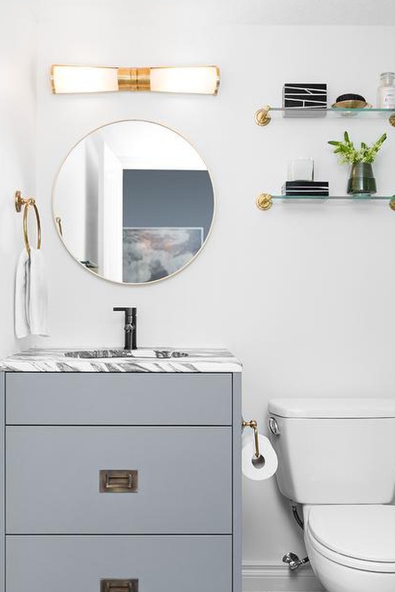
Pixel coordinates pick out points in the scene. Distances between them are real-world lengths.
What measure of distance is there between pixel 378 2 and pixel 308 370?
144 cm

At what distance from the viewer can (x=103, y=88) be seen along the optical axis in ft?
8.72

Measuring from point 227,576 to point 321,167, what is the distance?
5.20 ft

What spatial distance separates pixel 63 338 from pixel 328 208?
3.91 ft

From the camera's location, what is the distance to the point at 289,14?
2.61 m

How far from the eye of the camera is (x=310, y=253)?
2.71 meters

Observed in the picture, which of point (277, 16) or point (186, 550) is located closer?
point (186, 550)

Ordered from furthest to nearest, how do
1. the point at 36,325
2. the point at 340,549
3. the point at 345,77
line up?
the point at 345,77 → the point at 36,325 → the point at 340,549

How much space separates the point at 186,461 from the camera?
2.12 metres

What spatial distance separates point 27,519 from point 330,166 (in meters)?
1.74

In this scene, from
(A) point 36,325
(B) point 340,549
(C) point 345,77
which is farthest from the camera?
(C) point 345,77

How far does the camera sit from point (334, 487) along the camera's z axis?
2.40 meters

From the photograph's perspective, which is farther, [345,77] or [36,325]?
[345,77]

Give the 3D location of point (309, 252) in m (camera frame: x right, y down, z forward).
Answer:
(0.45, -0.18, 2.71)

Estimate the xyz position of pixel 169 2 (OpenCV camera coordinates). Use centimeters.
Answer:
(-11, -110, 252)

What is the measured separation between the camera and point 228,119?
8.88ft

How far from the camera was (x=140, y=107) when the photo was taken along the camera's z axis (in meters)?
2.71

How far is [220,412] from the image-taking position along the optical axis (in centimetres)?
213

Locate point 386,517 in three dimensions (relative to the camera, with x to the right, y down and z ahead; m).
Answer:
(0.62, 0.72, 2.17)

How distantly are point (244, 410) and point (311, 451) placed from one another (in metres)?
0.38

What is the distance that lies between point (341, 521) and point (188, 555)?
19.6 inches

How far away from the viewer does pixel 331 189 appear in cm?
271

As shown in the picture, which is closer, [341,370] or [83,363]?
[83,363]
